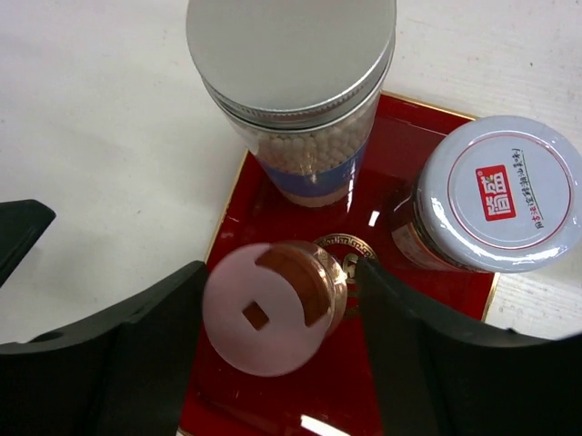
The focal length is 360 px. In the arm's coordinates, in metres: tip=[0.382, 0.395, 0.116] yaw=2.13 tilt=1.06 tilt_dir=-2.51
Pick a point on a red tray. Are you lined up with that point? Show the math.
Red tray: at (330, 391)
Where the gripper would land, going straight down: (280, 267)
Gap right in the image ≈ 0.017 m
Gap up in the image ≈ -0.072 m
Image right, in the arm's axes = (cos(yaw), sin(yaw)) = (cos(2.13), sin(2.13)) = (-0.531, 0.848)
Image up, in the arm's axes = (-sin(yaw), cos(yaw)) = (-0.848, -0.531)
Move = gap right * image right + gap up * image up = 0.017 * (-0.531, 0.848) + (-0.072) * (-0.848, -0.531) = (0.052, 0.053) m
Target = tip + move = (0.382, 0.395) + (0.052, 0.053) = (0.434, 0.448) m
Distance to move = sqrt(0.052^2 + 0.053^2) = 0.074 m
Lined up (within 0.02 m)? 0.074 >= 0.02, so no
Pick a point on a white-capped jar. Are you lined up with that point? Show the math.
White-capped jar: at (492, 204)
Where the gripper would land, going straight down: (280, 267)
Gap right in the image ≈ 0.083 m
Gap up in the image ≈ 0.021 m
Image right, in the arm's axes = (cos(yaw), sin(yaw)) = (cos(2.13), sin(2.13)) = (-0.531, 0.848)
Image up, in the arm's axes = (-sin(yaw), cos(yaw)) = (-0.848, -0.531)
Move = gap right * image right + gap up * image up = 0.083 * (-0.531, 0.848) + 0.021 * (-0.848, -0.531) = (-0.062, 0.059) m
Target = tip + move = (0.382, 0.395) + (-0.062, 0.059) = (0.320, 0.454) m
Distance to move = sqrt((-0.062)^2 + 0.059^2) = 0.086 m
Lined up (within 0.02 m)? 0.086 >= 0.02, so no
